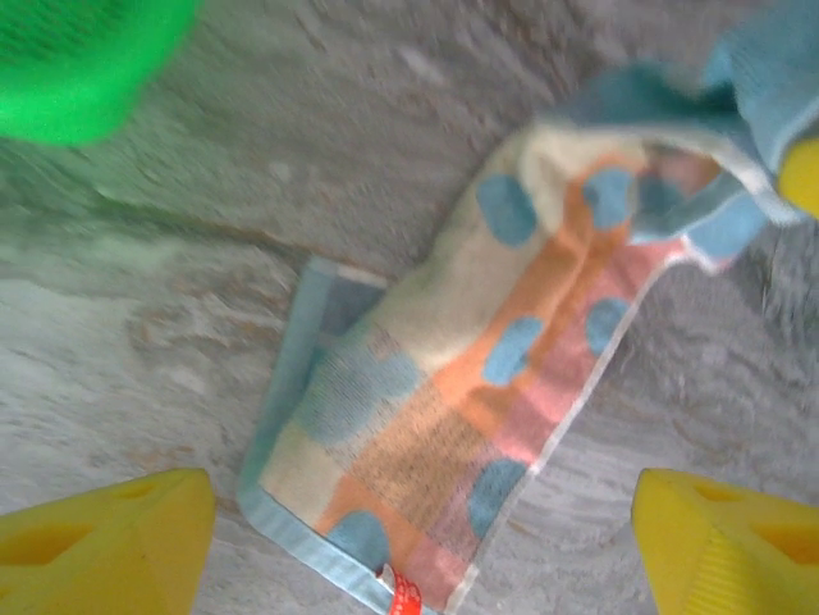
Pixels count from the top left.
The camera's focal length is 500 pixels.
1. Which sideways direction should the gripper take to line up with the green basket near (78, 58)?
Left.
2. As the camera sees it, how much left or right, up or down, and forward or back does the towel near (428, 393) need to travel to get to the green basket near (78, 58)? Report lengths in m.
Left by 0.109m, up by 0.119m, back by 0.101m.
